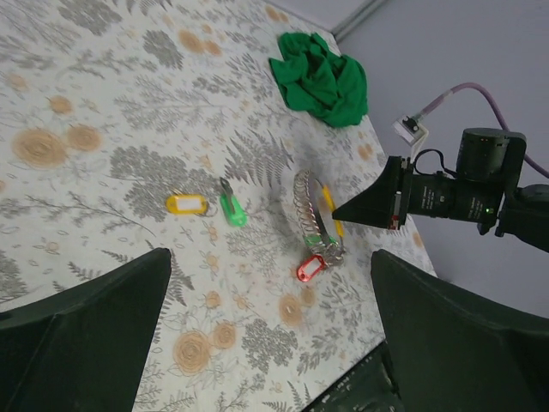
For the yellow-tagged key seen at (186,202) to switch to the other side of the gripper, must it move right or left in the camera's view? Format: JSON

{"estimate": "right"}

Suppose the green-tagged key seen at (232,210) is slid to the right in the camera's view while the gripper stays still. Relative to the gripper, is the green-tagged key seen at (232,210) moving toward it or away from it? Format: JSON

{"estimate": "toward it"}

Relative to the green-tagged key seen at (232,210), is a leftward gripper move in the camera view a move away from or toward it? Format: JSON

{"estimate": "toward"}

